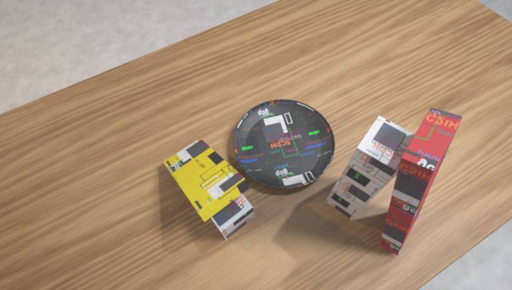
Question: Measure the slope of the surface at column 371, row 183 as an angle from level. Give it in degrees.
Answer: 90

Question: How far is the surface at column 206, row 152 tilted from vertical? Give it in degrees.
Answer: 60

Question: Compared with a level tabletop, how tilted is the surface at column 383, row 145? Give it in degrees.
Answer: 0

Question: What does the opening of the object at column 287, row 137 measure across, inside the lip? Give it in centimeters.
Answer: 18

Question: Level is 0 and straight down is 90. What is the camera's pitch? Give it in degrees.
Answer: 62

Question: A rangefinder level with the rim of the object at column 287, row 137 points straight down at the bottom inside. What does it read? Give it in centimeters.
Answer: 2

